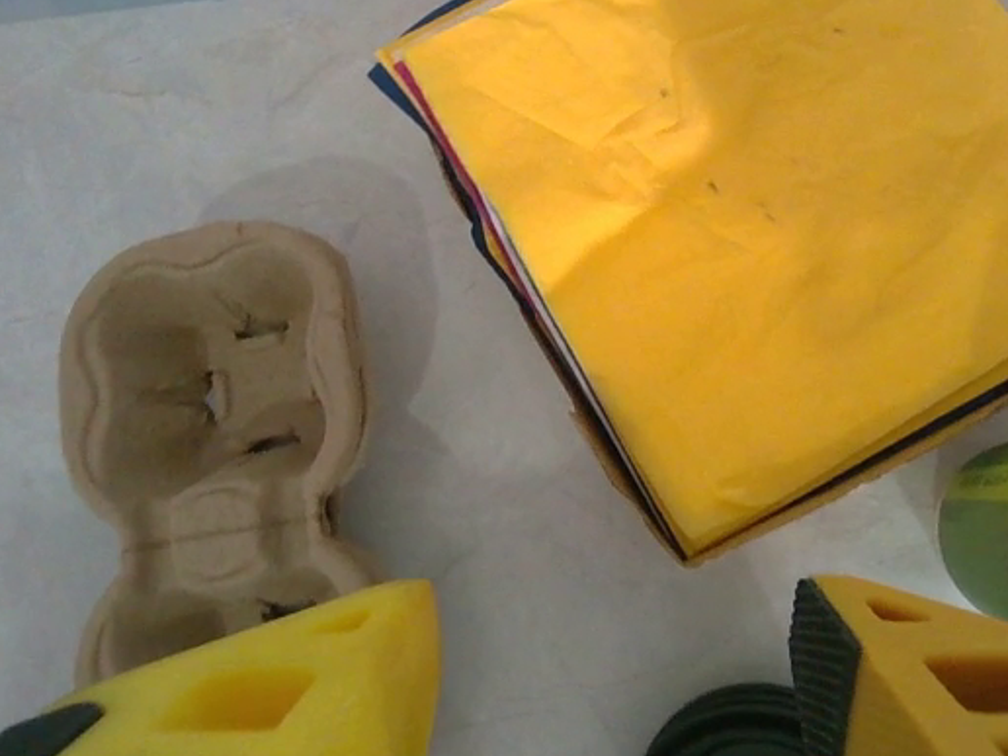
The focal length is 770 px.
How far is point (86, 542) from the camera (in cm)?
31.1
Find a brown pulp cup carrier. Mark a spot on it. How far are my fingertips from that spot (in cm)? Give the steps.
Where the fingertips would meet: at (616, 620), depth ≈ 9.3 cm
Brown pulp cup carrier: at (211, 385), depth ≈ 30.4 cm
Ahead = object depth - fingertip depth = 30.4 - 9.3 = 21.1 cm
Right of the fingertips ≈ -15.8 cm
Down from the fingertips ≈ -1.3 cm
Straight-line distance = sqrt(ahead^2 + right^2 + down^2) = sqrt(21.1^2 + (-15.8)^2 + (-1.3)^2) = 26.4 cm
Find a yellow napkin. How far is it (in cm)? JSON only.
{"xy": [801, 192], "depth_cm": 27.4}
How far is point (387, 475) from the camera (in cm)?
30.6
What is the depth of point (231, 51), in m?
0.346
